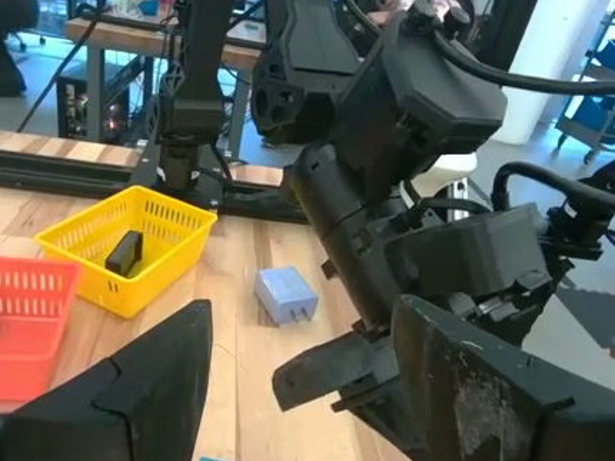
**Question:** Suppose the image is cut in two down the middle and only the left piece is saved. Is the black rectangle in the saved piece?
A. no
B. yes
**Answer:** B. yes

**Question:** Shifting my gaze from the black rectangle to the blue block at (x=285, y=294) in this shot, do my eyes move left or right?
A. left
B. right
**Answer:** B. right

